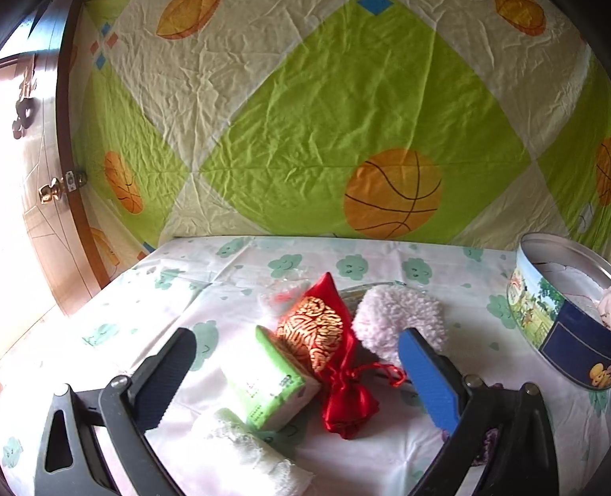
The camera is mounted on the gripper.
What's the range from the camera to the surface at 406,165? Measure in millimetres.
297 millimeters
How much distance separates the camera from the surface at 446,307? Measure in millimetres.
237 millimeters
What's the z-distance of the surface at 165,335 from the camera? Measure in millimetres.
222 millimeters
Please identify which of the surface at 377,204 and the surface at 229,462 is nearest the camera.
The surface at 229,462
